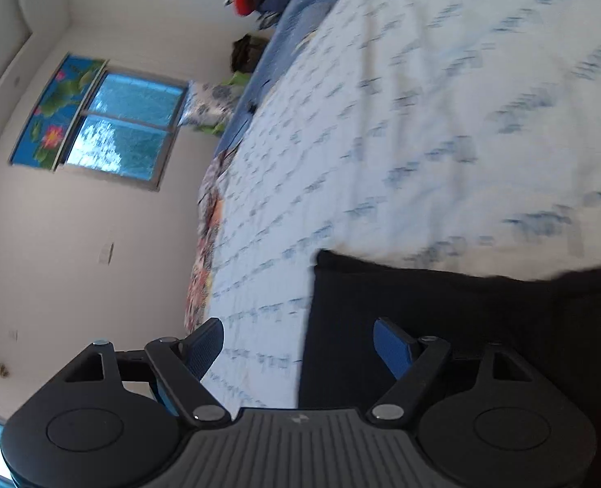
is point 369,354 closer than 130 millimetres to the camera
No.
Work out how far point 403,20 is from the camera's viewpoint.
254 millimetres.
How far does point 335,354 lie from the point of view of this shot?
221 millimetres.
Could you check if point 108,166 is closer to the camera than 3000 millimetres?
Yes.
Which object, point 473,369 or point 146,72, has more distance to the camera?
Point 146,72.
